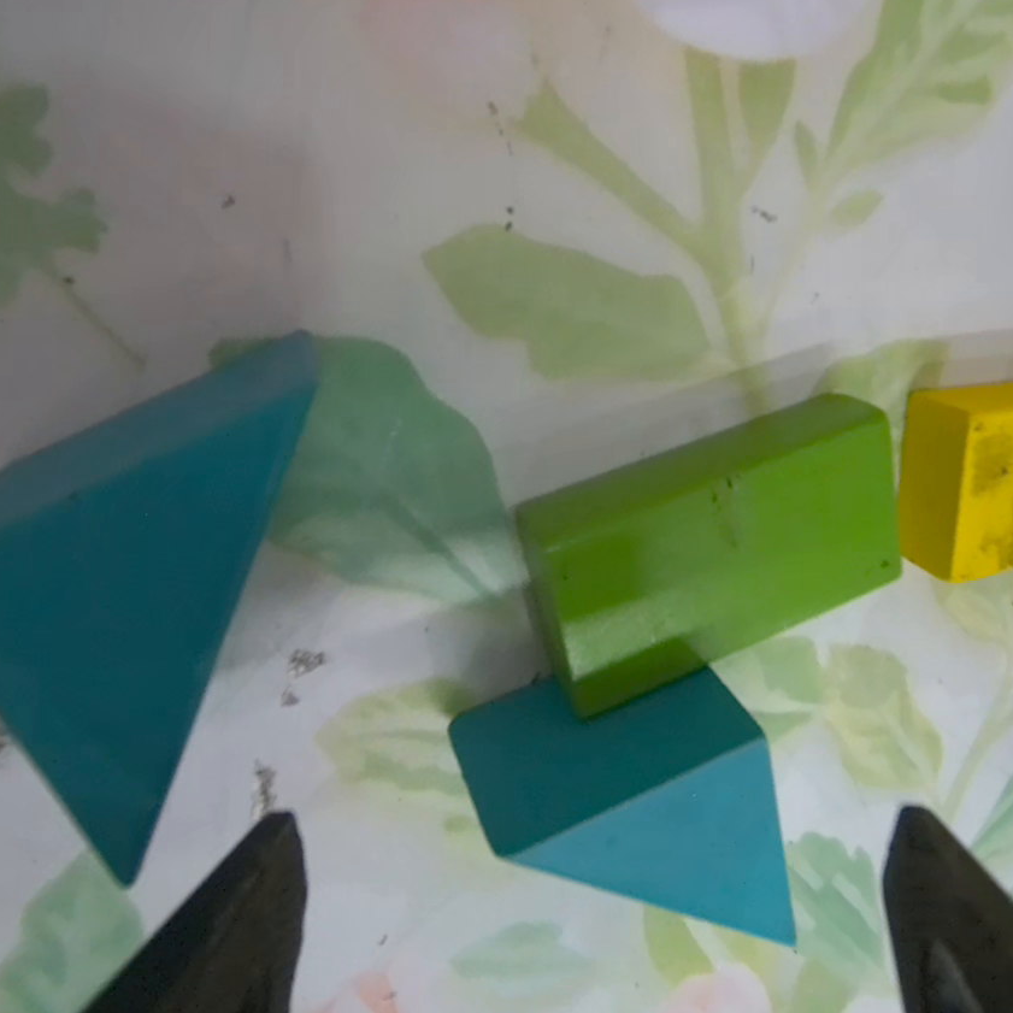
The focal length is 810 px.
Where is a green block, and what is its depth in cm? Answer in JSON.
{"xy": [711, 543], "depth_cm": 12.3}
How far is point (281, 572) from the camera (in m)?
0.115
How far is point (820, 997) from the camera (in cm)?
17.7
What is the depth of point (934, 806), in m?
0.176
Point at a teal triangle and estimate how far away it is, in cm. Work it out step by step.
Location: (626, 820)
Edges: (484, 831), (776, 803)
Apparent size = sqrt((776 - 484)^2 + (831 - 803)^2) = 293 px
Physical size ≈ 4.2 cm
Distance from the camera = focal length * physical size / apparent size = 810 * 4.2 / 293 = 11.6 cm
